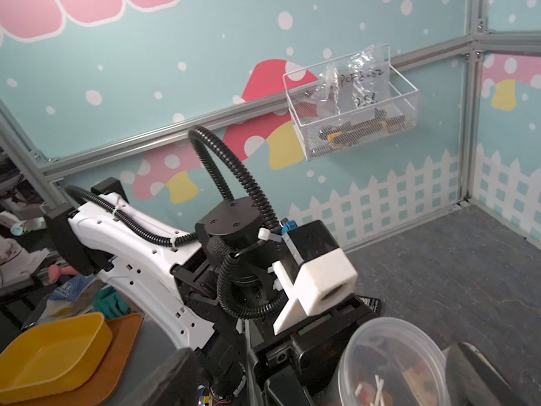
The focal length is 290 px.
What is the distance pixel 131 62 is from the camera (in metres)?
0.619

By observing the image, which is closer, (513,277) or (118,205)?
(118,205)

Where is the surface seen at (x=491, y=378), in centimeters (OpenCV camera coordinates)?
(5.9, 4.4, 6.7)

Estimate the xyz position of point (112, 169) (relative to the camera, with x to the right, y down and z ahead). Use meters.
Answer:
(-0.342, -0.069, 0.707)

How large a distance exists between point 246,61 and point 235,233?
1.635 feet

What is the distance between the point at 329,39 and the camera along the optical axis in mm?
625

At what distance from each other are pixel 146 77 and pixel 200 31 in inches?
5.50

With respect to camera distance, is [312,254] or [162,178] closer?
[312,254]

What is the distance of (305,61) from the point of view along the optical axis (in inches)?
25.24

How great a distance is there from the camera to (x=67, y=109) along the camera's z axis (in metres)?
0.648

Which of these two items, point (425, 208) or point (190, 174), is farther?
point (425, 208)

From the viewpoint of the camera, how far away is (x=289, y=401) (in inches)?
6.95

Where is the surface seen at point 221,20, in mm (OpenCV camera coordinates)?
(-91, -338, 598)

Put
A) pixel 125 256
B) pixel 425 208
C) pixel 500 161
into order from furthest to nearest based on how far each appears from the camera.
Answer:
pixel 425 208 > pixel 500 161 > pixel 125 256

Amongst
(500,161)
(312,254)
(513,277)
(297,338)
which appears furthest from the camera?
(500,161)

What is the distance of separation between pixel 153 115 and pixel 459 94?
0.766 meters

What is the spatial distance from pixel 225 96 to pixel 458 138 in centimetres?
65.7

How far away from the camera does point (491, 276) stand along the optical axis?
1.863ft

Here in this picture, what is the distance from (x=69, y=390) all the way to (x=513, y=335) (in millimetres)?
932

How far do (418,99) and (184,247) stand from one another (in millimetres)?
503

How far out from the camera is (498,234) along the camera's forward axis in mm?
651

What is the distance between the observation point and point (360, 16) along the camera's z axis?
23.99 inches

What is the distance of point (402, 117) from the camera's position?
1.893ft
